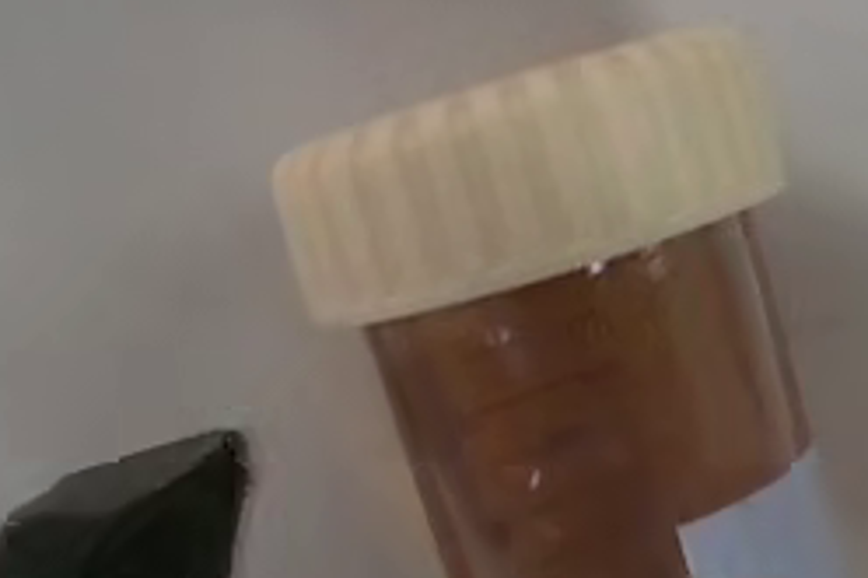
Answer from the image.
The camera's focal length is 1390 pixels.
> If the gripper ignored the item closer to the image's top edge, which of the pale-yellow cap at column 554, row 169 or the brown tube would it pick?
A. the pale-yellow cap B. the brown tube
B
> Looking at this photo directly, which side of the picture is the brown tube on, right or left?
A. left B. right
B
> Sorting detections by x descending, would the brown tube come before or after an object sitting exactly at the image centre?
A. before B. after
A
